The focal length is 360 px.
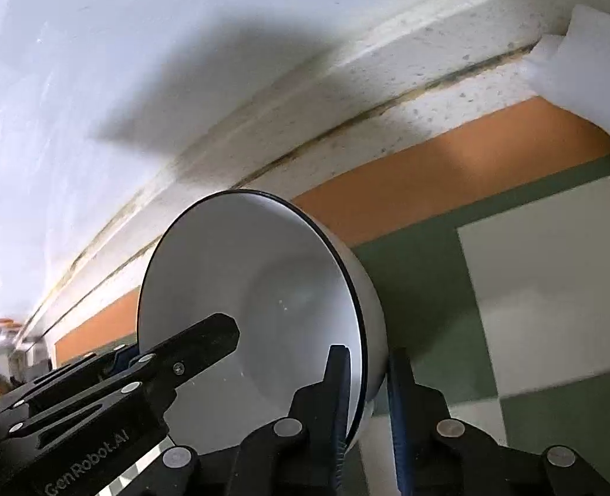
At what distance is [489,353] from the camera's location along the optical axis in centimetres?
13.0

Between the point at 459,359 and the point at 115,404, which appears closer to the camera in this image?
the point at 115,404

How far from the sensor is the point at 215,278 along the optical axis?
14.9cm

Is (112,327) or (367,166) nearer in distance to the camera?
(367,166)

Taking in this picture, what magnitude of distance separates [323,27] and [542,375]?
169 millimetres

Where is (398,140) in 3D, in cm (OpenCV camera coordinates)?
(4.5, -5.3, 16.8)

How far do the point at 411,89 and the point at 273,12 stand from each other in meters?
0.076

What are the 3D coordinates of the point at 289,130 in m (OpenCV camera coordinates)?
(-0.009, -0.061, 0.184)

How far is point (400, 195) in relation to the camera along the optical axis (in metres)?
0.165

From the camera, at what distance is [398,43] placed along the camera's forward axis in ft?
0.438

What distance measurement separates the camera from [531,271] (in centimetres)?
12.4

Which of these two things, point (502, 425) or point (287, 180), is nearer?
point (502, 425)

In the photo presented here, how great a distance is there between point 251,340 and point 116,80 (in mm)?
136

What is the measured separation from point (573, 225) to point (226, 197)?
0.443 feet

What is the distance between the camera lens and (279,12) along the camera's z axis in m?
0.122

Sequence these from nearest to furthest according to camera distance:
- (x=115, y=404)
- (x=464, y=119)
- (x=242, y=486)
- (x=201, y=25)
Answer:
(x=242, y=486), (x=115, y=404), (x=201, y=25), (x=464, y=119)

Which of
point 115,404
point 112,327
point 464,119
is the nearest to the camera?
point 115,404

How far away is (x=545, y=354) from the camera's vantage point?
116 mm

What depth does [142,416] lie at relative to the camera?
0.343 feet

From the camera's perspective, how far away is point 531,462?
0.055m

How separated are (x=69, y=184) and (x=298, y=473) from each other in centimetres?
22.6

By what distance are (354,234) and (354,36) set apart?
0.094m

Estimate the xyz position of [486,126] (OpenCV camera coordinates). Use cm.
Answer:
(7.9, -5.6, 14.2)
